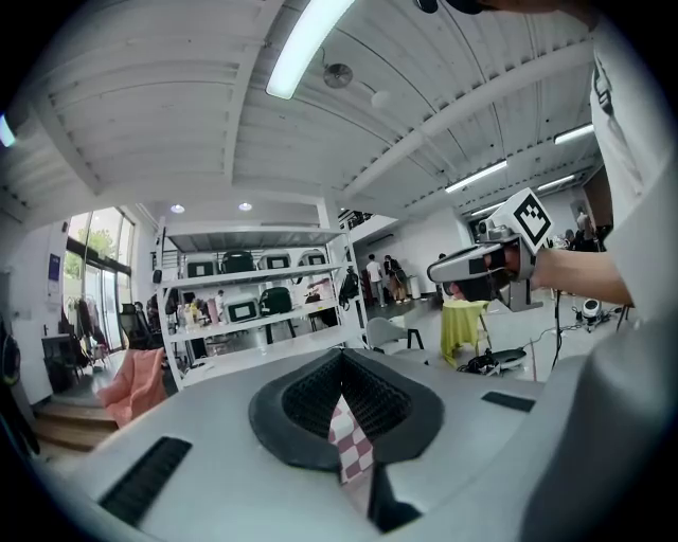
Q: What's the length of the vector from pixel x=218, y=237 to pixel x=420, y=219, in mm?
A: About 4933 mm
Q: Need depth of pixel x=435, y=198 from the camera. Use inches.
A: About 125.6 in
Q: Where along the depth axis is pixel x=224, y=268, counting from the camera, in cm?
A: About 128.9 cm
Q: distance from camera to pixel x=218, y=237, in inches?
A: About 51.4 in
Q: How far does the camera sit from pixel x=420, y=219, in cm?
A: About 442.6 cm
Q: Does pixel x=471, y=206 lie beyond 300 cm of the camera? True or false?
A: True
